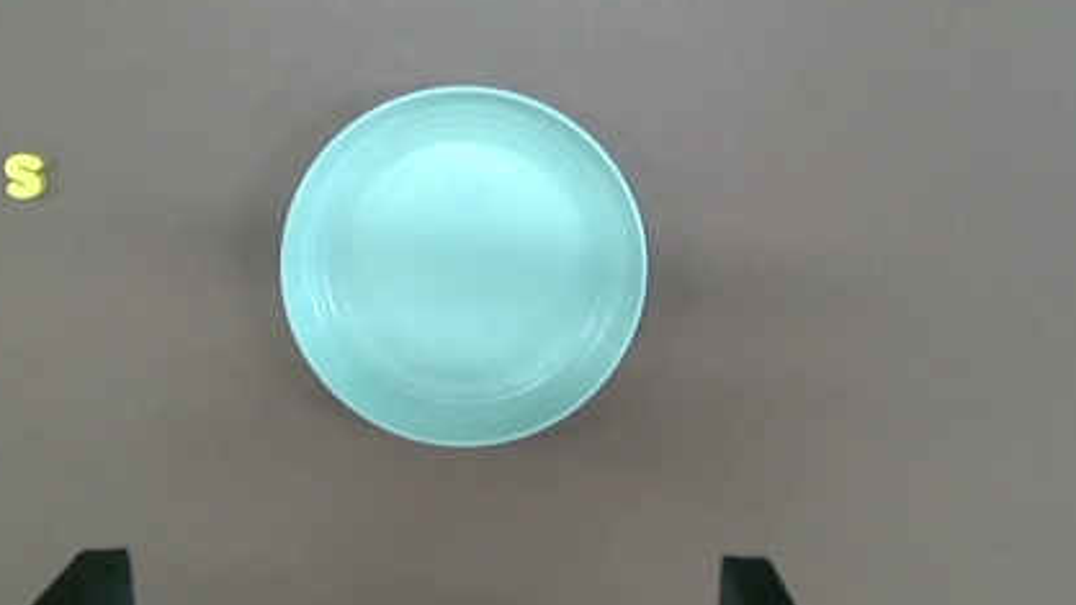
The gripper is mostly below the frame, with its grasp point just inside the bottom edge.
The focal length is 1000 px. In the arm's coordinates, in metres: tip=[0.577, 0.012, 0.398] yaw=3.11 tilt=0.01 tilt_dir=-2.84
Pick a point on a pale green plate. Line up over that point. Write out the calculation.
Pale green plate: at (467, 263)
Going straight down, the gripper lands at: (469, 244)
Offset right in the picture ~ -0.002 m
Offset up in the picture ~ -0.011 m
Picture right, in the arm's axes = (cos(yaw), sin(yaw)) = (cos(3.11), sin(3.11)) = (-1.000, 0.032)
Picture up, in the arm's axes = (-sin(yaw), cos(yaw)) = (-0.032, -1.000)
Move = offset right * picture right + offset up * picture up = -0.002 * (-1.000, 0.032) + (-0.011) * (-0.032, -1.000) = (0.002, 0.011) m
New position = tip + move = (0.577, 0.012) + (0.002, 0.011) = (0.579, 0.023) m
Length of the move = sqrt(0.002**2 + 0.011**2) = 0.011 m
Lined up before the move (within 0.02 m)? 0.011 < 0.02, so yes
